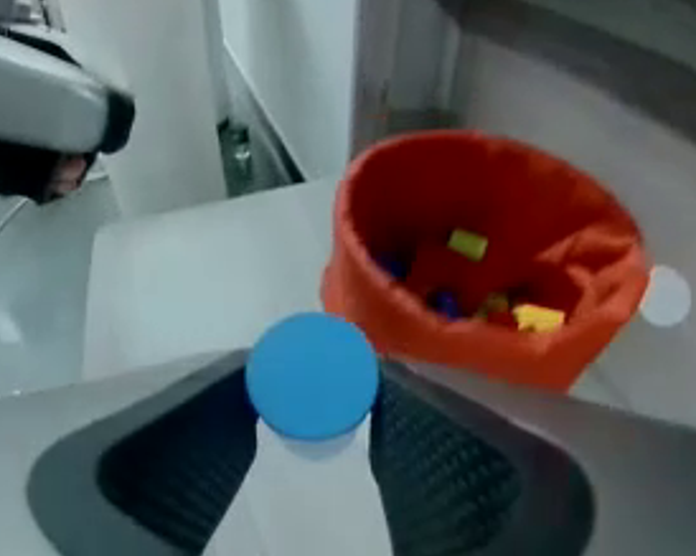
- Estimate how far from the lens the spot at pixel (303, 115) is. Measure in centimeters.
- Close to 98.3 centimeters.
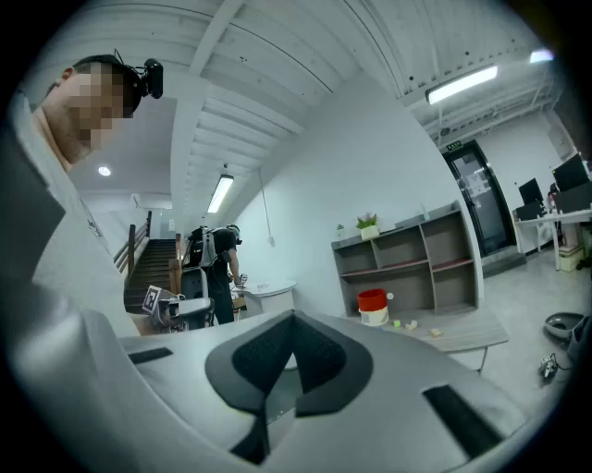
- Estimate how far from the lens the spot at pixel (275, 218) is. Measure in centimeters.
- Close to 184.0 centimeters.
